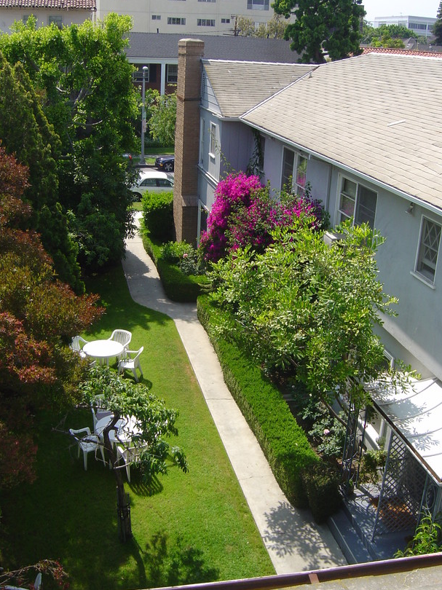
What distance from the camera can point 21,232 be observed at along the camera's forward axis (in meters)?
10.5

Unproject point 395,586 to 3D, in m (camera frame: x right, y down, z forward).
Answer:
(1.18, 1.97, 4.31)

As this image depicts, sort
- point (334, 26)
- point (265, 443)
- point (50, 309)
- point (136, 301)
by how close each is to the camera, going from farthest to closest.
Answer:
point (334, 26), point (136, 301), point (265, 443), point (50, 309)

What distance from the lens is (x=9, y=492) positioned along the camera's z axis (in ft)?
38.4

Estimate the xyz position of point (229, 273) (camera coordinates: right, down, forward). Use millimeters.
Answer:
(139, -373, 11106)

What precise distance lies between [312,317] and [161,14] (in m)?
74.5

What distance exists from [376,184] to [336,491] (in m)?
5.67

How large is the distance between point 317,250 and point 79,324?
3.92 m

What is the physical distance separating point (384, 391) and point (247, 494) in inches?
134

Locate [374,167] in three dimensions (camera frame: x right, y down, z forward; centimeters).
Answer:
(300, -248, 1250)

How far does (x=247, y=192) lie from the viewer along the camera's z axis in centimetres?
1815

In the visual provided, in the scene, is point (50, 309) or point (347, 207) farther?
point (347, 207)

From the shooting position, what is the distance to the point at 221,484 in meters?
12.2

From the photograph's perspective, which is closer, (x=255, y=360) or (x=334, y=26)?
(x=255, y=360)

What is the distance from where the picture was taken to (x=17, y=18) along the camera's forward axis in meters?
48.8

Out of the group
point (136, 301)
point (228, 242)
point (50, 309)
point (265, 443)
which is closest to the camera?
point (50, 309)

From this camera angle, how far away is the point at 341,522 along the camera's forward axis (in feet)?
36.8

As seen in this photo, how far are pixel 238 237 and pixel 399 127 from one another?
4.84 m

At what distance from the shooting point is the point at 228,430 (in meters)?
14.2

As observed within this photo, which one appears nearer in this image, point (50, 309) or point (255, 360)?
point (50, 309)

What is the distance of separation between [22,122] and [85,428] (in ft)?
25.7

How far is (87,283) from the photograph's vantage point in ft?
73.3

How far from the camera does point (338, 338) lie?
9536 millimetres
